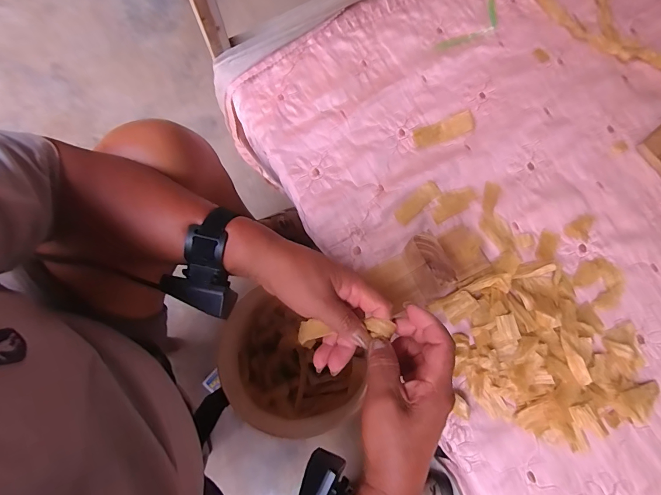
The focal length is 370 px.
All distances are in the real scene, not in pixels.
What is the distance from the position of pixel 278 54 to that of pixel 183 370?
25.72 inches

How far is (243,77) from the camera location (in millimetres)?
555

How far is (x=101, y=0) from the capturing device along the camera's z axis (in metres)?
1.088

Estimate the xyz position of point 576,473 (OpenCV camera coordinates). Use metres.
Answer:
(0.294, 0.270, 0.439)

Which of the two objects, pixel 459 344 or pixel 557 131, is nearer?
pixel 459 344

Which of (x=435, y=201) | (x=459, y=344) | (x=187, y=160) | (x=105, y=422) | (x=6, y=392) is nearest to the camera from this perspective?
(x=6, y=392)

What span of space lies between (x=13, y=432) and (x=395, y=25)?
66.9 centimetres

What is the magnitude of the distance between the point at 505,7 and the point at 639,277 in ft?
1.522

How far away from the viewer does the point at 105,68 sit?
99.2cm

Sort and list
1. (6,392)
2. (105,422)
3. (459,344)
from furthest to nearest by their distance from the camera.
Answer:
(459,344), (105,422), (6,392)

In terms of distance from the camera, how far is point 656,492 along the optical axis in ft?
1.410

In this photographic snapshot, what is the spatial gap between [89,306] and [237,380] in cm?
27.3

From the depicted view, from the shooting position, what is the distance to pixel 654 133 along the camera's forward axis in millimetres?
528

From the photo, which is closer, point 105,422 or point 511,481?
point 105,422

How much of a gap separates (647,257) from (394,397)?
0.451 metres

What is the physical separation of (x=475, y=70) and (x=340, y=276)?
43.9cm

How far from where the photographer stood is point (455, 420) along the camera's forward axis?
0.450m

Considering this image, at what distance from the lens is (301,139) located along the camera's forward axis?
541mm

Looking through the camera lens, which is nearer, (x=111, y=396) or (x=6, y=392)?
(x=6, y=392)

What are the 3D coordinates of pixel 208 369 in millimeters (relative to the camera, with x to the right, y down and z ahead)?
(-267, 268, 803)

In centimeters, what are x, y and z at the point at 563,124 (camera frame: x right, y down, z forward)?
(34.8, -18.4, 54.7)

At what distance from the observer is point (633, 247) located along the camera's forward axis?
0.503 m

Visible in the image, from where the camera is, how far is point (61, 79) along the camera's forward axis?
0.995 m
